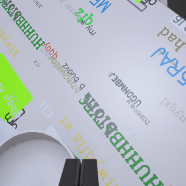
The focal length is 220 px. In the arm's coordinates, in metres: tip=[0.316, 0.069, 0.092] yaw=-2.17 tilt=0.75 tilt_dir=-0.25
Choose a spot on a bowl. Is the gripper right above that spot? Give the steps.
Bowl: at (22, 180)
Spot straight below the gripper: (124, 169)
Error right in the image ≈ -0.125 m
Error up in the image ≈ -0.014 m
Image right, in the arm's axes = (cos(yaw), sin(yaw)) = (cos(-2.17), sin(-2.17)) = (-0.564, -0.826)
Image up, in the arm's axes = (-sin(yaw), cos(yaw)) = (0.826, -0.564)
Move = error right * image right + error up * image up = -0.125 * (-0.564, -0.826) + (-0.014) * (0.826, -0.564) = (0.059, 0.111) m
Goal = tip + move = (0.316, 0.069) + (0.059, 0.111) = (0.375, 0.180) m
Length of the move = sqrt(0.059^2 + 0.111^2) = 0.126 m
Lined up (within 0.02 m)? 0.126 >= 0.02, so no
